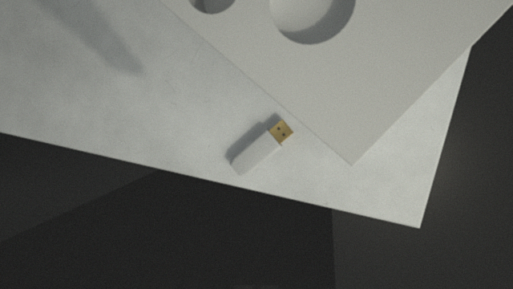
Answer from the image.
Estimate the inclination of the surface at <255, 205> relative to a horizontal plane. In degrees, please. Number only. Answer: 90
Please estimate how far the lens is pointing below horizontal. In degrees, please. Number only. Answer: 74
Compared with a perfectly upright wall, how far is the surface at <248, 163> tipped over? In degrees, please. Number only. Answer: 90
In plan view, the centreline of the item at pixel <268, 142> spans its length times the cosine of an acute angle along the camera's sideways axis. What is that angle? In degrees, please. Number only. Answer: 41
